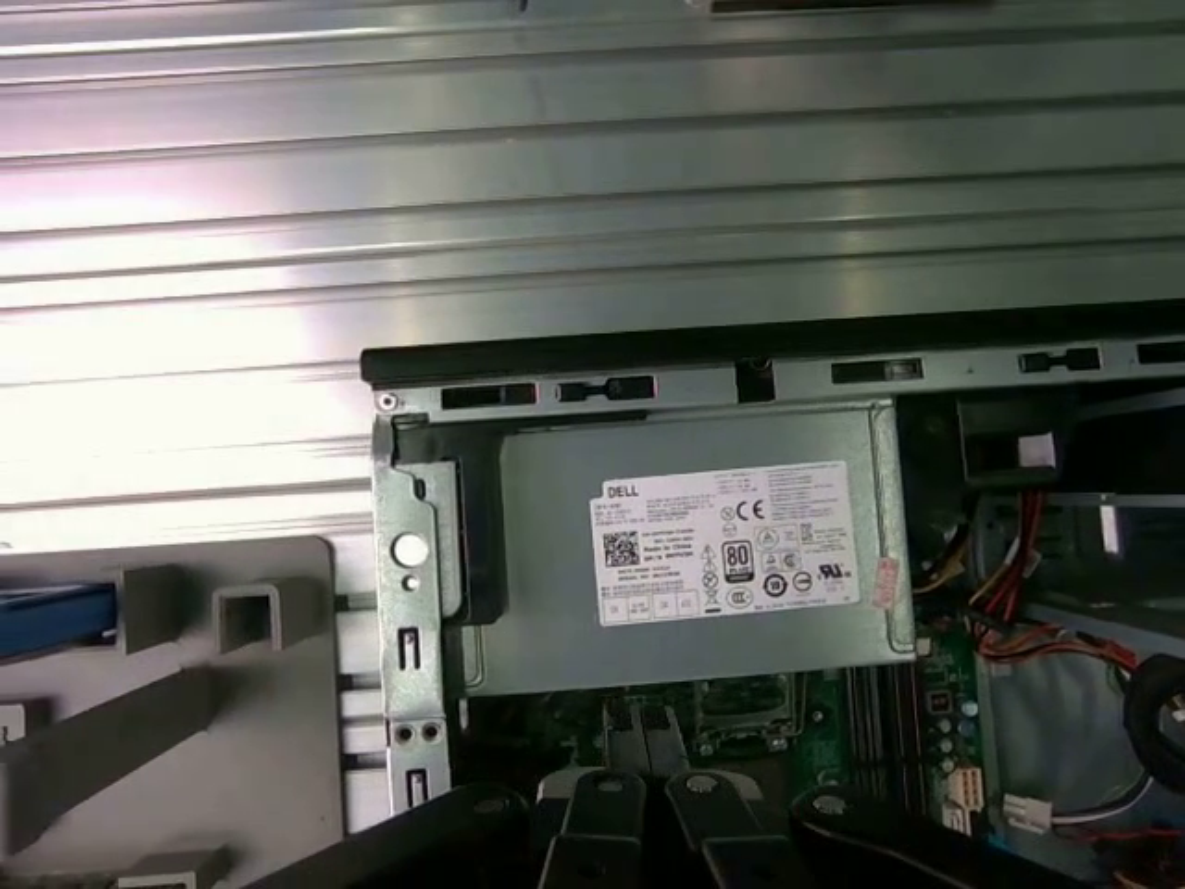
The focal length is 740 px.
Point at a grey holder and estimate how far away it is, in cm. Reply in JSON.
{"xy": [202, 741], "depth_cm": 35.5}
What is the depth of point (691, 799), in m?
0.11
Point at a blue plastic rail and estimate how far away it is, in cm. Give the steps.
Location: (52, 619)
Opposite edges: (55, 588), (61, 650)
Size in pixels = √((61 - 55)² + (650 - 588)²) = 62 px
Real size ≈ 2.6 cm
Distance from the camera = focal length × real size / size in pixels = 740 × 2.6 / 62 = 31.0 cm
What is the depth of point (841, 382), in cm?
21.0
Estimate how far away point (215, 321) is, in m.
0.37
